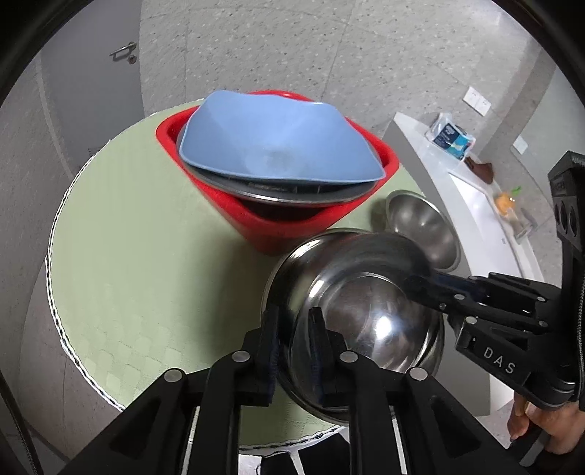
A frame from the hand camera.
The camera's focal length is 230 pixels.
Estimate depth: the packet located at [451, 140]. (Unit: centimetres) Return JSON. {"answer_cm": 75.4}
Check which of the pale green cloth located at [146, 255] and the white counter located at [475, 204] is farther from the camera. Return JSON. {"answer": "white counter"}
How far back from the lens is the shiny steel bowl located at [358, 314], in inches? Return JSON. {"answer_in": 6.0}
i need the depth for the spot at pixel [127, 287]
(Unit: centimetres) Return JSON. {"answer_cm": 22.8}
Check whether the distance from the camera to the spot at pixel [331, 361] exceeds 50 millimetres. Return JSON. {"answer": true}
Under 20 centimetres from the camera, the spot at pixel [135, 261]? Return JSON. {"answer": false}
